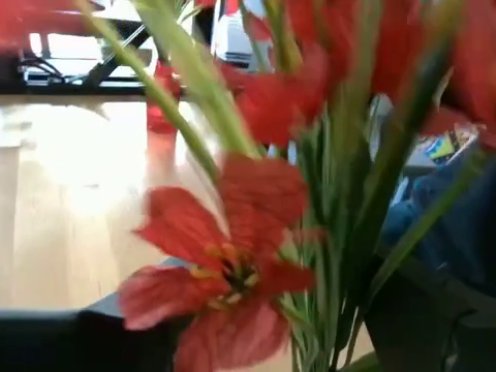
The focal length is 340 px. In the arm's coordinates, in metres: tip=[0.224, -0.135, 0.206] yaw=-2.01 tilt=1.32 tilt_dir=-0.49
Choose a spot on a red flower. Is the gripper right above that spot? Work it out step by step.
Red flower: at (225, 290)
Going straight down, the gripper lands at: (288, 247)
Offset right in the picture ≈ -0.020 m
Offset up in the picture ≈ -0.029 m
Picture right, in the arm's axes = (cos(yaw), sin(yaw)) = (cos(-2.01), sin(-2.01)) = (-0.425, -0.905)
Picture up, in the arm's axes = (-sin(yaw), cos(yaw)) = (0.905, -0.425)
Move = offset right × picture right + offset up × picture up = -0.020 × (-0.425, -0.905) + (-0.029) × (0.905, -0.425) = (-0.018, 0.030) m
Goal = tip + move = (0.224, -0.135) + (-0.018, 0.030) = (0.206, -0.105) m
Length of the move = √((-0.018)² + 0.030²) = 0.035 m
Lined up (within 0.02 m)? 0.035 ≥ 0.02, so no
